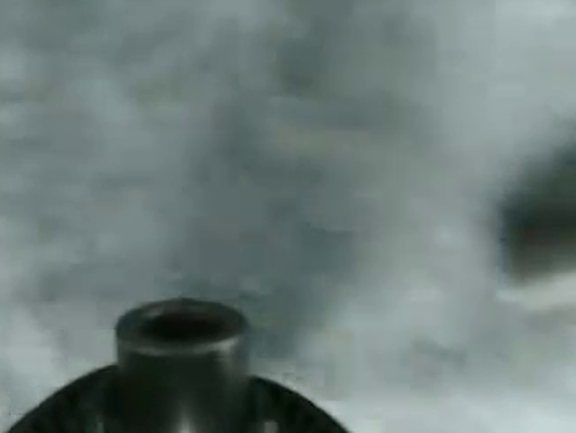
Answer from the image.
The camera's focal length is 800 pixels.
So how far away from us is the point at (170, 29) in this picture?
around 11.8 cm
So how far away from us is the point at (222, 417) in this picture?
around 10.9 cm
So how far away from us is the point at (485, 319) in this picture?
around 13.5 cm
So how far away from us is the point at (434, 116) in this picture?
around 12.6 cm
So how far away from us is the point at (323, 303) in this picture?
around 13.0 cm
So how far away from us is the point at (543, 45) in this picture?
around 12.7 cm
